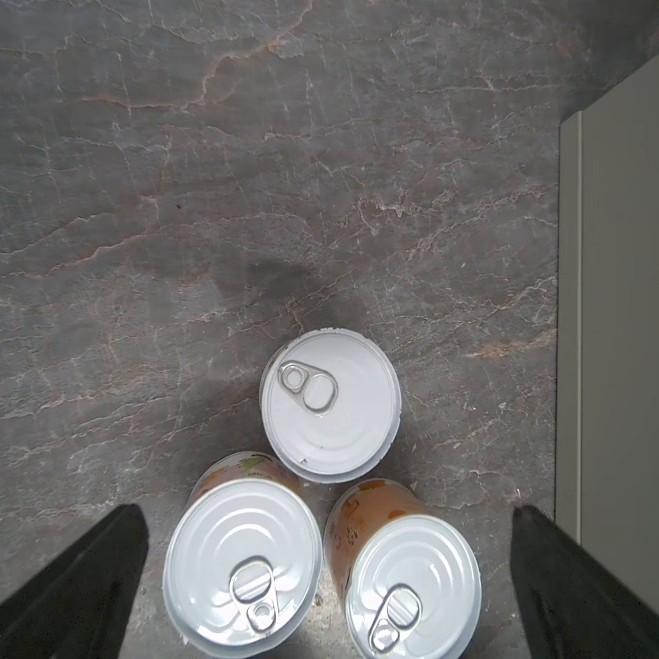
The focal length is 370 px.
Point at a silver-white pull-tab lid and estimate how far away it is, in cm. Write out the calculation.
Location: (252, 582)
Edge pixels: (242, 563), (274, 624)
Span in the image = √((274 - 242)² + (624 - 563)²) = 69 px
Real span ≈ 3.2 cm
Distance from the camera = focal length × real span / span in the image = 370 × 3.2 / 69 = 17.2 cm
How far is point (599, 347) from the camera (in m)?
0.261
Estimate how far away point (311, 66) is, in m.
0.278
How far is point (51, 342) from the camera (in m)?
0.225
